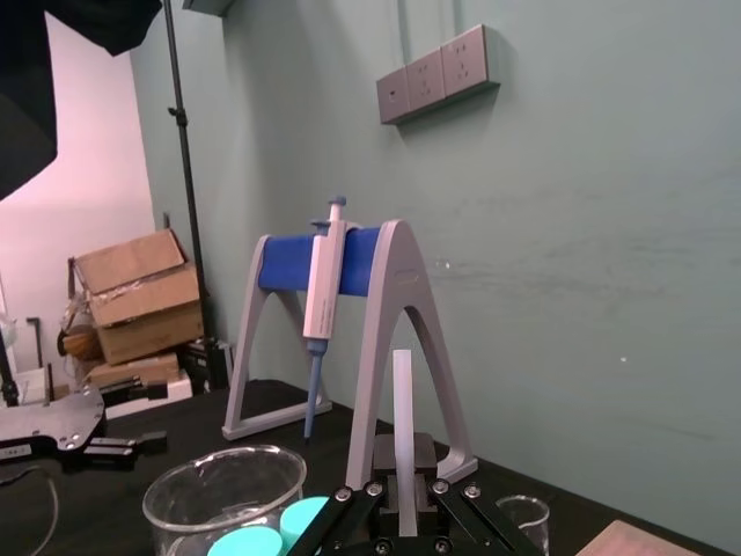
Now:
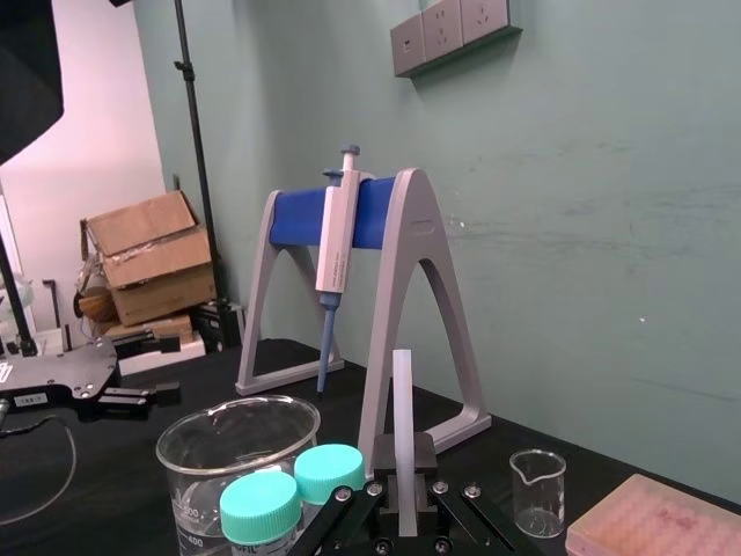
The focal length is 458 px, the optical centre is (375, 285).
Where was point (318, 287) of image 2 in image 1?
[306, 334]
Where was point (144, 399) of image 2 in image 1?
[130, 449]
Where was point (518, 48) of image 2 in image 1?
[496, 100]
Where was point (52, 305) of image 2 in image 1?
[35, 343]
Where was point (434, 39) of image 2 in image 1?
[418, 91]
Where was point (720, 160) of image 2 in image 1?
[688, 208]
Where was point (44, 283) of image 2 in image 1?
[28, 321]
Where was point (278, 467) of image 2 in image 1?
[265, 520]
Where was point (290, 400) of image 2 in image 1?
[277, 450]
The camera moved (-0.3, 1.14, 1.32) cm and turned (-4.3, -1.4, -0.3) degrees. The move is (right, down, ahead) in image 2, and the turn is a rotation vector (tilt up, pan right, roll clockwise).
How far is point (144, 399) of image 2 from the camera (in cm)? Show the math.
Same point in image 1: (130, 449)
Lens distortion: small
Without the rotation = (130, 449) rotated by (4.3, 1.4, 0.3) degrees = (149, 408)
Parallax in y = 408 - 399 = 9 px, too small to triangulate
Depth by eye: about 36.5 cm
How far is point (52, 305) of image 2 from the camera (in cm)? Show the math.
Same point in image 1: (35, 343)
Lens distortion: small
Without the rotation = (35, 343) rotated by (4.3, 1.4, 0.3) degrees = (54, 306)
Parallax in x = 54 - 52 = 2 px, too small to triangulate
Depth by eye: about 233.6 cm
